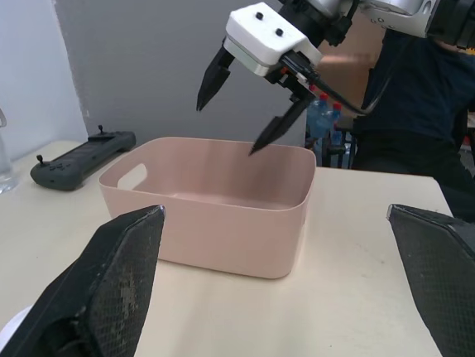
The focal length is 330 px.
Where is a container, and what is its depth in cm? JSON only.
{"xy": [225, 184], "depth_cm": 47.5}
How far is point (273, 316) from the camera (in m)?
0.307
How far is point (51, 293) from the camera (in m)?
0.059
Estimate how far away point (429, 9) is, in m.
0.259
